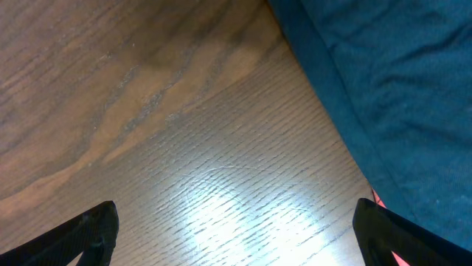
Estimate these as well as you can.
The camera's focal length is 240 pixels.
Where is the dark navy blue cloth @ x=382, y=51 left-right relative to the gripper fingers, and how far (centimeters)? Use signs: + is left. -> -10.0
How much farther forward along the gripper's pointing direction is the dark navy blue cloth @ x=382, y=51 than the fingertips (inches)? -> 3.8
